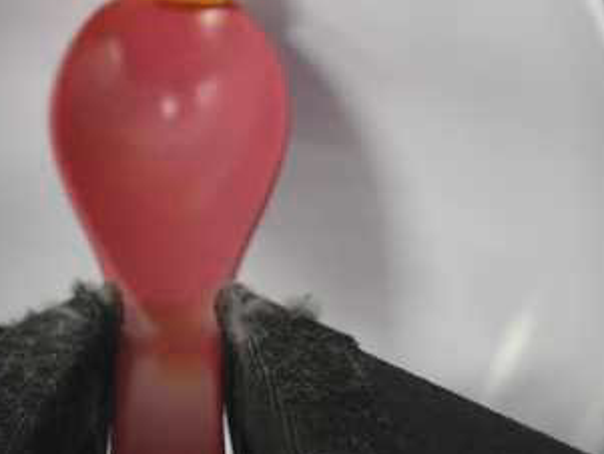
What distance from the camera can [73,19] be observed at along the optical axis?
0.239 metres

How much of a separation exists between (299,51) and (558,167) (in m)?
0.057

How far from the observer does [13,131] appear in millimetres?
240

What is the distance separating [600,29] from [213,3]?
0.061 meters

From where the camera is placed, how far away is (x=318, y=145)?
0.240 meters

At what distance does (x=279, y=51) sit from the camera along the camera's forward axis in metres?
0.238

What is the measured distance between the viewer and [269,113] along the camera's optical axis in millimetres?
196

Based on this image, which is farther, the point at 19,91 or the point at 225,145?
the point at 19,91

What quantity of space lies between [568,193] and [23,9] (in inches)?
4.08

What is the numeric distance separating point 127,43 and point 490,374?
0.078 m

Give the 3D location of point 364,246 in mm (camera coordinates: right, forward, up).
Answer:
(11, 237, -3)

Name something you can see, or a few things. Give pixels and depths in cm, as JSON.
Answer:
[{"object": "white bowl", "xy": [502, 117], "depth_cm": 21.5}]

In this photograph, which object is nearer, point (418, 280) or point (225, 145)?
point (225, 145)

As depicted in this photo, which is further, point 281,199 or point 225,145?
point 281,199

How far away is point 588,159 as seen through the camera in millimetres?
196

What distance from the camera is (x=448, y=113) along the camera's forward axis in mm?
225

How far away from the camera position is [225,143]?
19.3cm

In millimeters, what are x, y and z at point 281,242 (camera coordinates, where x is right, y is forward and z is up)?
(-4, 241, -3)
